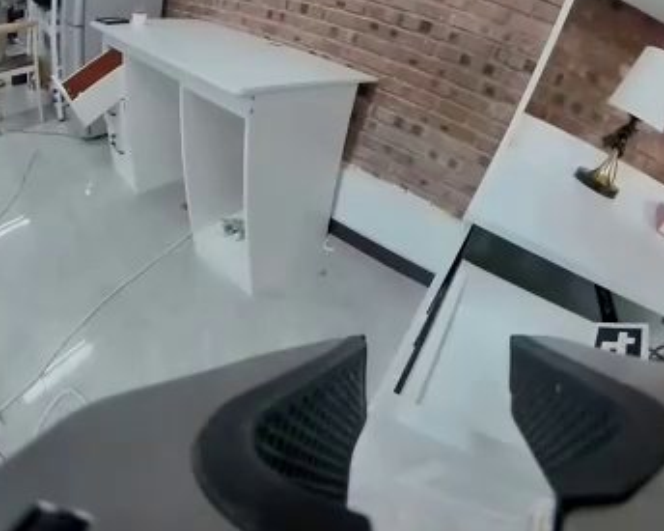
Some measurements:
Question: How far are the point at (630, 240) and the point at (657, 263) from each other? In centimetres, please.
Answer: The distance is about 6.9cm.

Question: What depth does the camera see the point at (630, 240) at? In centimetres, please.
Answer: Looks like 35.9cm.

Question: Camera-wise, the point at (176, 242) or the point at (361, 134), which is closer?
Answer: Going with the point at (361, 134).

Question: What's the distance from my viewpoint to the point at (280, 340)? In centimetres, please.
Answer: About 108.0cm.

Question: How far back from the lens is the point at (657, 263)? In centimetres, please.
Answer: 31.4cm.

